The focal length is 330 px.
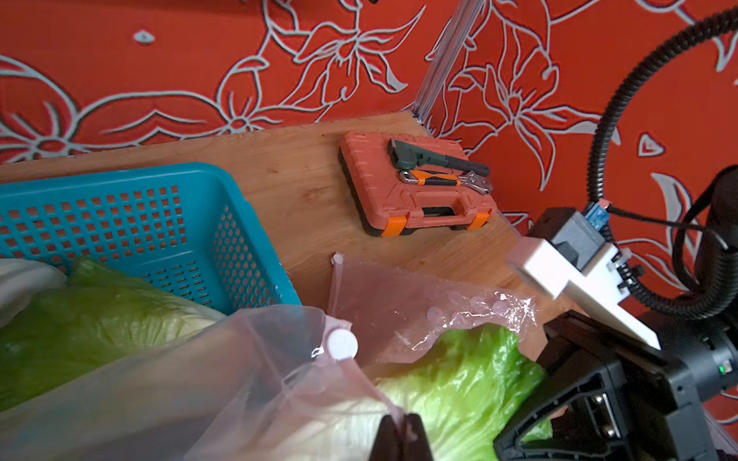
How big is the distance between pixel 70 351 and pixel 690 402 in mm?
397

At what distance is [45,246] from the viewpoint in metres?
0.339

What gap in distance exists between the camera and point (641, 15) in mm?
497

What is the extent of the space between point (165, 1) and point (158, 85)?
101mm

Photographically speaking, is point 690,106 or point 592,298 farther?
point 690,106

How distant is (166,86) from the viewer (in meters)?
0.486

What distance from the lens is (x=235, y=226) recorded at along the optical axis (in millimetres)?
375

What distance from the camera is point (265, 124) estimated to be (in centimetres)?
62.6

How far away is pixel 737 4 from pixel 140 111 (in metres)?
0.830

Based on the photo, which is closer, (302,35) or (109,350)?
(109,350)

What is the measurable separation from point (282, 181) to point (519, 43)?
53.0 centimetres

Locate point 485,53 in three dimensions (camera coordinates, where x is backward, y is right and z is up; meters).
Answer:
(-0.714, 0.256, 0.360)

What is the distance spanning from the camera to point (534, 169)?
695mm

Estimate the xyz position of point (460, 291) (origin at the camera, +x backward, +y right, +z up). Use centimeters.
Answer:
(-53.4, 15.4, -9.5)

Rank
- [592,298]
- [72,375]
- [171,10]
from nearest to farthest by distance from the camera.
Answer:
[592,298], [72,375], [171,10]

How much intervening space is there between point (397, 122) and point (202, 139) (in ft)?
1.357

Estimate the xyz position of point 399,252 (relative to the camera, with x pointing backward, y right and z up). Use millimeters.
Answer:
(-544, 54, -34)

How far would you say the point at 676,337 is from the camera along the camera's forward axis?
0.581 ft

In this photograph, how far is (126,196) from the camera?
1.159 feet

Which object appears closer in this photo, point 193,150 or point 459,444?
point 459,444

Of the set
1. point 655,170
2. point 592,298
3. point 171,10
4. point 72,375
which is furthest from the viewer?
point 655,170

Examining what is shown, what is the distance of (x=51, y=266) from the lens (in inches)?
12.85

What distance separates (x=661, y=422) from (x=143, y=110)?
621mm
